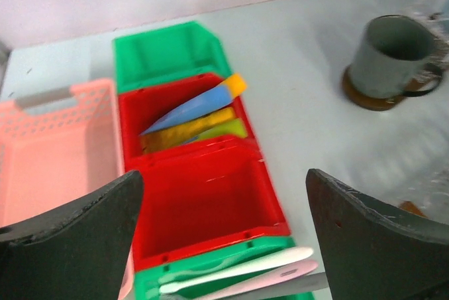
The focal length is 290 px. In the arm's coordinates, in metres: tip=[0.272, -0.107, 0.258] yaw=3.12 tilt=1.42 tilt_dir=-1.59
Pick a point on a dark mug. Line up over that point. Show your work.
Dark mug: at (397, 49)
Spot straight below the gripper: (236, 246)
Gap right in the picture ~ 0.248 m
Gap up in the picture ~ 0.276 m
Picture right, in the arm's axes = (cos(yaw), sin(yaw)) = (cos(3.12), sin(3.12)) = (-1.000, 0.022)
Picture up, in the arm's axes = (-sin(yaw), cos(yaw)) = (-0.022, -1.000)
Move = gap right * picture right + gap up * picture up = 0.248 * (-1.000, 0.022) + 0.276 * (-0.022, -1.000) = (-0.254, -0.271) m
New position = tip + move = (0.272, -0.107) + (-0.254, -0.271) = (0.018, -0.378) m
Distance to move = sqrt((-0.254)**2 + (-0.271)**2) = 0.371 m
Already lined up (within 0.02 m)? 0.371 >= 0.02, so no
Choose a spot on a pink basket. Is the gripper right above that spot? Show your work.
Pink basket: at (40, 154)
Spot straight below the gripper: (236, 246)
Gap right in the picture ~ -0.312 m
Gap up in the picture ~ 0.158 m
Picture right, in the arm's axes = (cos(yaw), sin(yaw)) = (cos(3.12), sin(3.12)) = (-1.000, 0.022)
Picture up, in the arm's axes = (-sin(yaw), cos(yaw)) = (-0.022, -1.000)
Move = gap right * picture right + gap up * picture up = -0.312 * (-1.000, 0.022) + 0.158 * (-0.022, -1.000) = (0.309, -0.165) m
New position = tip + move = (0.272, -0.107) + (0.309, -0.165) = (0.581, -0.272) m
Distance to move = sqrt(0.309**2 + (-0.165)**2) = 0.350 m
Lined up (within 0.02 m)? 0.350 >= 0.02, so no
